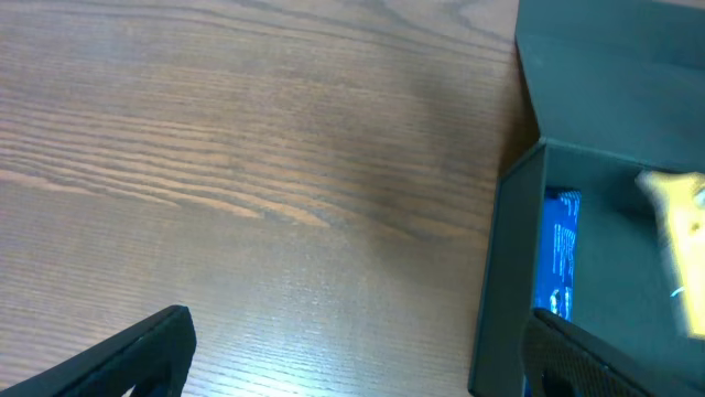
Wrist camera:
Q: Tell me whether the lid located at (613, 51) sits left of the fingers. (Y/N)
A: N
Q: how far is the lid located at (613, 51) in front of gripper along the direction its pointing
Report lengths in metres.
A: ~0.324 metres
